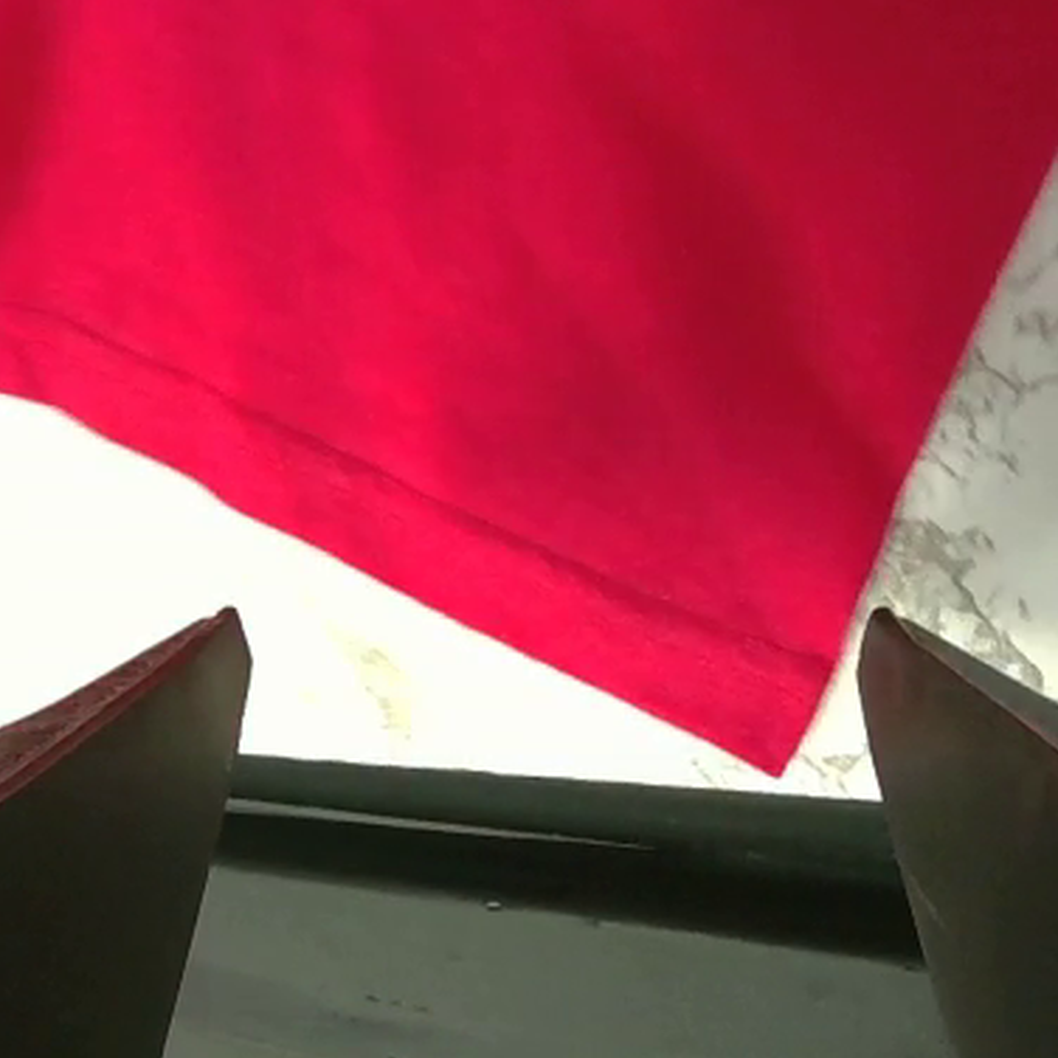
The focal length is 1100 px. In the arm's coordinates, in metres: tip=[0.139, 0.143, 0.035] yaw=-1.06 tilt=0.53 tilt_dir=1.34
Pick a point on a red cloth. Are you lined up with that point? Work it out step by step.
Red cloth: pixel (521, 189)
Going straight down, the gripper lands at: (620, 538)
Error right in the picture ≈ -0.015 m
Error up in the picture ≈ 0.052 m
Picture right, in the arm's axes = (cos(yaw), sin(yaw)) = (cos(-1.06), sin(-1.06)) = (0.489, -0.872)
Picture up, in the arm's axes = (-sin(yaw), cos(yaw)) = (0.872, 0.489)
Move = error right * picture right + error up * picture up = -0.015 * (0.489, -0.872) + 0.052 * (0.872, 0.489) = (0.038, 0.039) m
Goal = tip + move = (0.139, 0.143) + (0.038, 0.039) = (0.177, 0.182) m
Length of the move = sqrt(0.038^2 + 0.039^2) = 0.054 m
Lined up (within 0.02 m)? 0.054 >= 0.02, so no
